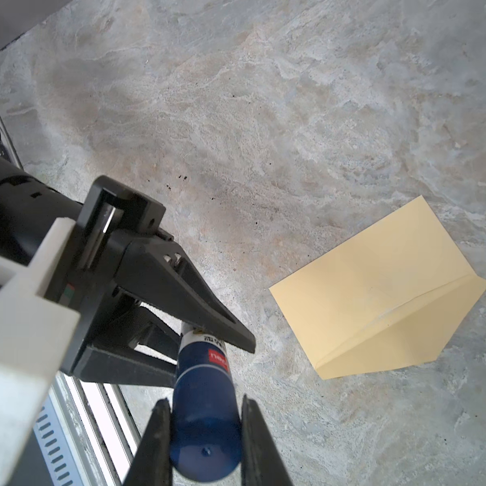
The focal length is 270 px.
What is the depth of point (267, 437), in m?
0.07
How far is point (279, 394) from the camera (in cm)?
34.9
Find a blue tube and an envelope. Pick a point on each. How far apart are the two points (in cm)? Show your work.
Blue tube: at (205, 446), depth: about 8.4 cm
Envelope: at (376, 304), depth: about 34.2 cm
Offset across the image: about 21.0 cm
Depth offset = 34.2 - 8.4 = 25.8 cm
Straight-line distance = sqrt(offset across the image^2 + depth offset^2) = sqrt(21.0^2 + 25.8^2) = 33.3 cm
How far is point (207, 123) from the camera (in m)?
0.40
